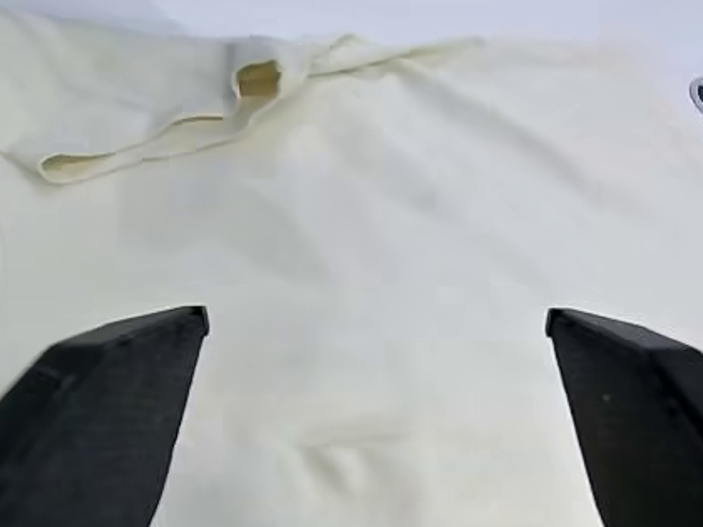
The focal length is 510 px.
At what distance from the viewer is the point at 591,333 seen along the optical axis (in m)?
0.083

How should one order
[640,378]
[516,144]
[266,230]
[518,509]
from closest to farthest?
1. [640,378]
2. [518,509]
3. [266,230]
4. [516,144]

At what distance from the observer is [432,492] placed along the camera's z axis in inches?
6.67

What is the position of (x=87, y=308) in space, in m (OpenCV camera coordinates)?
(-0.095, 0.017, 0.189)

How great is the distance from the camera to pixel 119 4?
29.6cm

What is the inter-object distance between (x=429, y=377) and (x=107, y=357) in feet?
0.472

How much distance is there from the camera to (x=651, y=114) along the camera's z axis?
340mm

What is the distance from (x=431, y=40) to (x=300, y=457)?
26.7 cm

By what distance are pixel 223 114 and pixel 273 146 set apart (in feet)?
0.090

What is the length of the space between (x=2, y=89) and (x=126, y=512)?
23.1 cm

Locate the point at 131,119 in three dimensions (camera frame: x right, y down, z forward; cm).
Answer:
(-10.1, -6.6, 24.4)

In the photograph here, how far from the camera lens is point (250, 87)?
261 millimetres

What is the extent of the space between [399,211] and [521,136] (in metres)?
0.106

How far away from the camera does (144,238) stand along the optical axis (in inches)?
8.32

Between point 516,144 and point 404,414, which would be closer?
point 404,414

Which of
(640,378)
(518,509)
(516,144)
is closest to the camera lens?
(640,378)

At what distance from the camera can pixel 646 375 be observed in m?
0.065

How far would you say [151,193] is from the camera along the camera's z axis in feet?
0.735

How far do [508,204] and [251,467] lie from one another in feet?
0.587

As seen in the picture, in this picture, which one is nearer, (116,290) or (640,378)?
(640,378)

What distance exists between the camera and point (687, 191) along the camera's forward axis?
0.982 feet

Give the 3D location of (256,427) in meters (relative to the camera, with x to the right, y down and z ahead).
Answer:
(-0.032, 0.056, 0.173)

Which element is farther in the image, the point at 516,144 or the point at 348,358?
the point at 516,144
